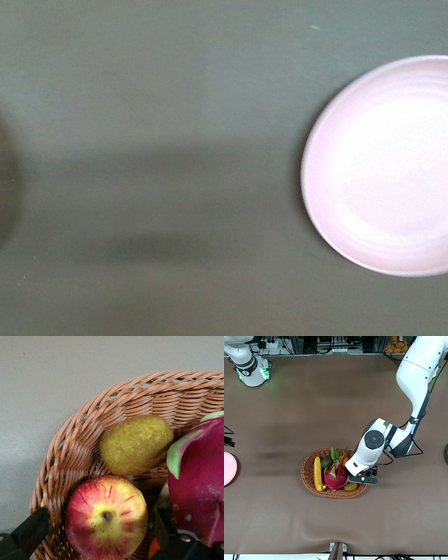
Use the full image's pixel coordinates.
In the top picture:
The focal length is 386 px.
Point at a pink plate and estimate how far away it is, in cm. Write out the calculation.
Position in the image: (406, 167)
Endpoints: (397, 60), (397, 276)
Apparent span = 276 - 60 = 216 px
Actual span: about 19.9 cm
Distance = focal length * actual span / apparent span = 386 * 19.9 / 216 = 35.6 cm
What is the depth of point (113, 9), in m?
0.381
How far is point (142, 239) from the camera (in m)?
0.438
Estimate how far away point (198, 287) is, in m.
0.440
